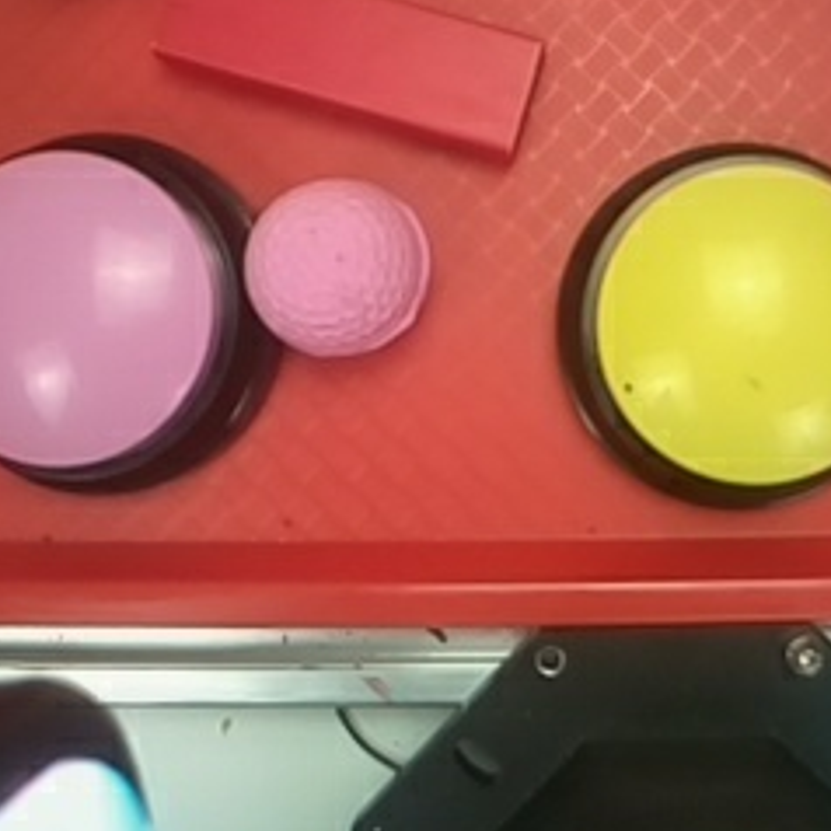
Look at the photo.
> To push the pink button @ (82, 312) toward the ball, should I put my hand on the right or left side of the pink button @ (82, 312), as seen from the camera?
left
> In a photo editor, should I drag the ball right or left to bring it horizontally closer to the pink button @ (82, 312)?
left
